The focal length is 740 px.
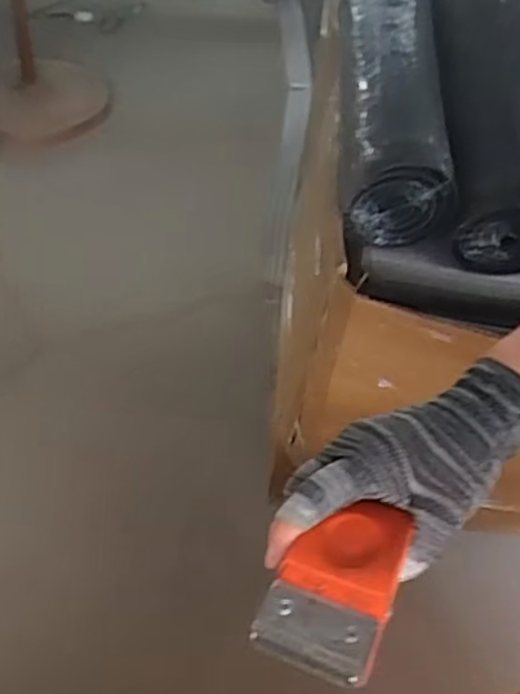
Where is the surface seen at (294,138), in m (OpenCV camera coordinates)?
(0.059, -0.356, 1.356)

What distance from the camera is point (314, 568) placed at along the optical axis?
37.0cm

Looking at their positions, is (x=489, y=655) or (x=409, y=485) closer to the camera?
(x=409, y=485)

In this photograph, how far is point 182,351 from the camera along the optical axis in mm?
1733

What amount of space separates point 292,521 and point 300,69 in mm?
1030

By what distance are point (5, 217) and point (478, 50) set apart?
4.232 ft

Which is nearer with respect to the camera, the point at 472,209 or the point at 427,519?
the point at 427,519

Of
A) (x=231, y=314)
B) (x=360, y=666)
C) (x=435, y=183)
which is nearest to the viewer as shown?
(x=360, y=666)

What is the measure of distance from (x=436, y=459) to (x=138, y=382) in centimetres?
137.6

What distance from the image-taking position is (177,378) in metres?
1.719

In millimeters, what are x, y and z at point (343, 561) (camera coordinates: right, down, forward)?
(44, 113, 379)

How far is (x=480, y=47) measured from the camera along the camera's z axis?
0.983 meters

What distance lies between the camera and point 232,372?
171.0 centimetres

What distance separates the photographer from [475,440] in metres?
0.410

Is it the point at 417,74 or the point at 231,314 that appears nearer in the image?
the point at 417,74

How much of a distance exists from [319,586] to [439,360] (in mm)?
482

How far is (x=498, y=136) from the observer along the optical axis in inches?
37.66

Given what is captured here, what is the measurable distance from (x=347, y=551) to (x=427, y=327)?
0.434 meters

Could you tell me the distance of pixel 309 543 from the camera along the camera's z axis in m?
0.385

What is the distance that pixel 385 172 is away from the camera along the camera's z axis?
836 millimetres

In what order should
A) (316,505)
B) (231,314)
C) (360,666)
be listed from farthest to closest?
1. (231,314)
2. (316,505)
3. (360,666)

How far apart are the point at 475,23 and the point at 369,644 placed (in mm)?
873

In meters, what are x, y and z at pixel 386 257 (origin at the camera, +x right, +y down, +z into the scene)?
(0.150, -0.104, 0.917)
